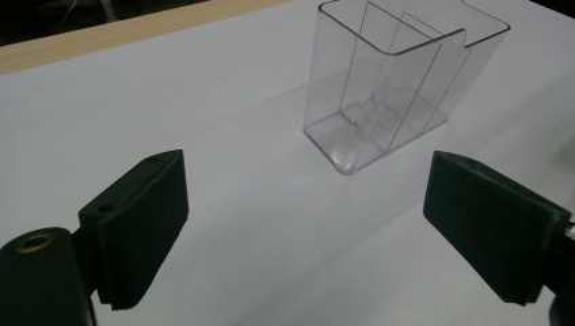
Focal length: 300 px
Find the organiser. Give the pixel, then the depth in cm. (399, 82), 16 cm
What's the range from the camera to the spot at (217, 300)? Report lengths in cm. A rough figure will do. About 17 cm
